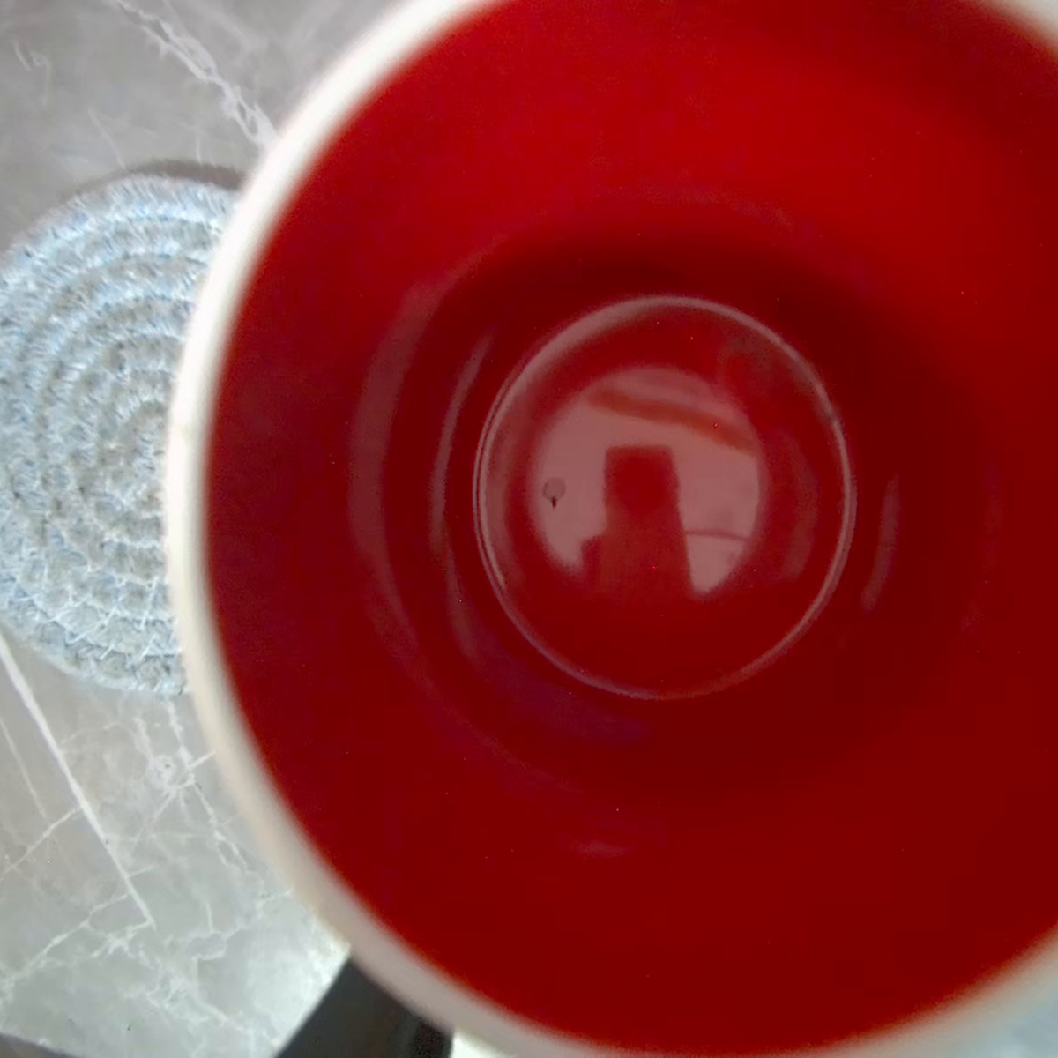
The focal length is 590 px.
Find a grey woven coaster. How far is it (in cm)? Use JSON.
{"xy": [66, 332], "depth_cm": 13.5}
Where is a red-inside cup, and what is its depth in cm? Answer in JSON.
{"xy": [748, 460], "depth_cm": 12.0}
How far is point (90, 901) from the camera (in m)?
0.15
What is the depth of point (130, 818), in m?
0.14
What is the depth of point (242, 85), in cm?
13.5
